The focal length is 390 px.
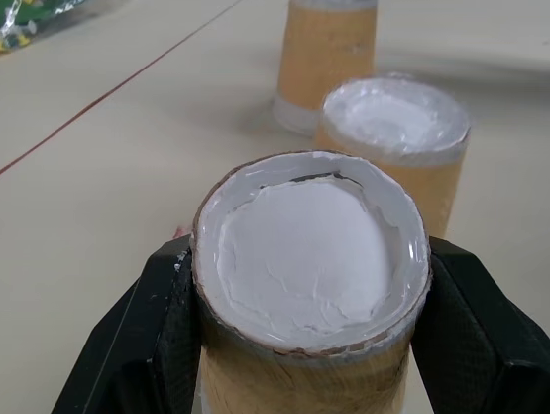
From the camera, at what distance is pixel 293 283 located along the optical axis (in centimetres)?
7.8

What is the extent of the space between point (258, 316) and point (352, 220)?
0.030 m

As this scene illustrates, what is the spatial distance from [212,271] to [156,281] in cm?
1.1

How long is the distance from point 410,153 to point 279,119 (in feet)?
0.517

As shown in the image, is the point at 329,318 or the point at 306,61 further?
the point at 306,61

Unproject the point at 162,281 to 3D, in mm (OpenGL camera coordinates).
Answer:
(-21, -14, -73)

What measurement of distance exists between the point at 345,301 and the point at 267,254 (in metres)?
0.019

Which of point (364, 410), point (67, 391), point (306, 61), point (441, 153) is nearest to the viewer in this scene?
point (67, 391)

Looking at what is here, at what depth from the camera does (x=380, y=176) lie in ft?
0.301

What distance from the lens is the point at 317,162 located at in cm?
9.6

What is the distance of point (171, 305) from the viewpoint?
6.8 cm

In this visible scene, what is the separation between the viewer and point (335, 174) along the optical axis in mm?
95

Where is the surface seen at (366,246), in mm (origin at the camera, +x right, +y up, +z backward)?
(19, -8, -83)

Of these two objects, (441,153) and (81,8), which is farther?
(81,8)

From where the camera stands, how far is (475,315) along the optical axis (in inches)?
2.55

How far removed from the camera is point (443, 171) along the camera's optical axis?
0.149 m

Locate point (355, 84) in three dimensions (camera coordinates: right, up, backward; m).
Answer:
(0.033, 0.051, -0.164)

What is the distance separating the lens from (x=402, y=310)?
0.071m

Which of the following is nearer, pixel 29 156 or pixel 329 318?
pixel 329 318

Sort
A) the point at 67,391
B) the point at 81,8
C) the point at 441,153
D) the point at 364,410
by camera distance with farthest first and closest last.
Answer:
the point at 81,8
the point at 441,153
the point at 364,410
the point at 67,391

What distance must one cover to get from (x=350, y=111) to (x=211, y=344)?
0.104 metres

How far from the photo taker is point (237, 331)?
0.070m
